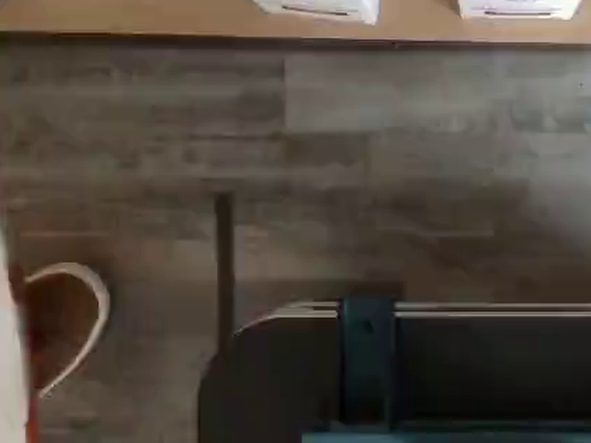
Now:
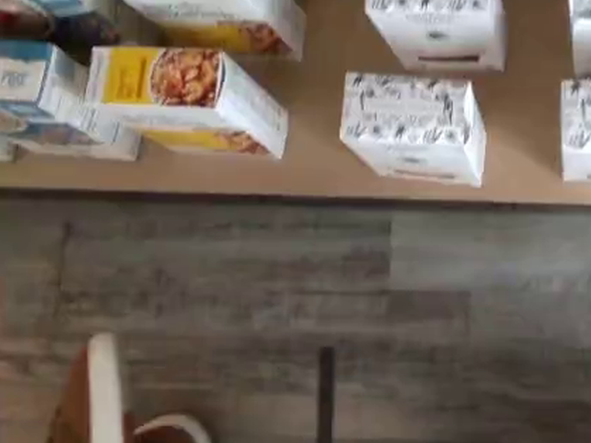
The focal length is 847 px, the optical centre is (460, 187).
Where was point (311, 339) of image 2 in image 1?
[204, 185]
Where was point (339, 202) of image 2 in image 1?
[226, 42]
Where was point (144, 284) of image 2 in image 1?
[21, 132]
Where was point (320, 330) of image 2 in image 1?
[215, 176]
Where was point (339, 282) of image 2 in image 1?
[231, 127]
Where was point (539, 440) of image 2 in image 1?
[440, 275]
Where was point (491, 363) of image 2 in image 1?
[392, 203]
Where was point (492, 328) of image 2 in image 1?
[392, 169]
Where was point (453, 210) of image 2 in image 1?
[349, 50]
